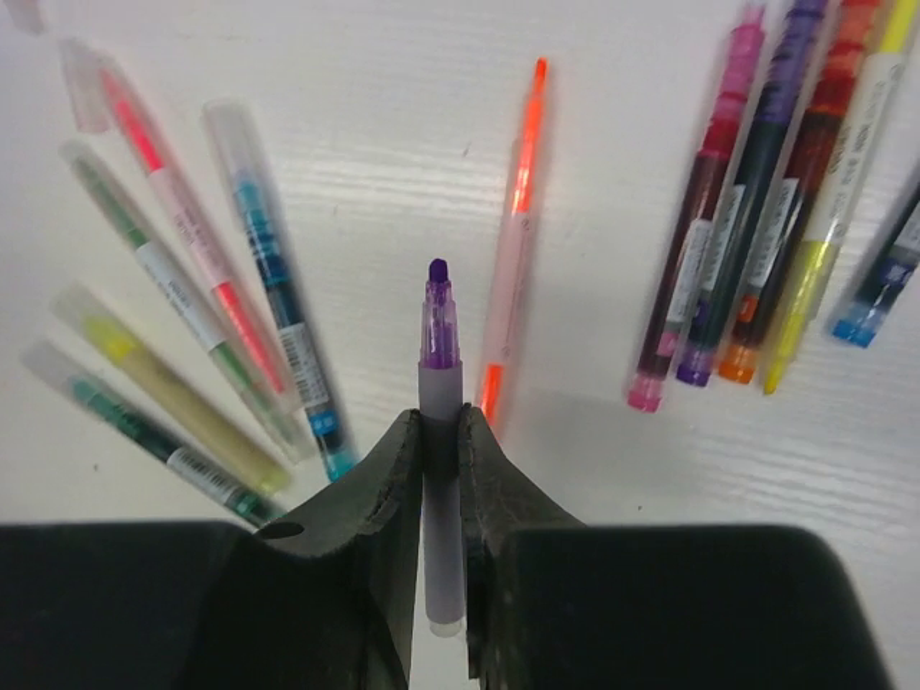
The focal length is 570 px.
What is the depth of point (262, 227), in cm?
20.0
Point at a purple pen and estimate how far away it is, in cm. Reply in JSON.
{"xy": [439, 360], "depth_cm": 14.0}
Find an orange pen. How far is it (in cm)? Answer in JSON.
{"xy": [515, 236], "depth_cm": 18.0}
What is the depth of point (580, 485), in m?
0.188
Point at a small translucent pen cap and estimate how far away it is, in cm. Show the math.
Location: (643, 396)
Edge pixels: (640, 410), (651, 376)
Size in the image = √((651 − 640)² + (410 − 376)²) = 36 px
True size ≈ 1.1 cm
Distance from the camera = focal length × true size / size in the image = 570 × 1.1 / 36 = 17.4 cm
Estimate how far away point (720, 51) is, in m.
0.158
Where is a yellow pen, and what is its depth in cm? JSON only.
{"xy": [838, 197], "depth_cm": 15.0}
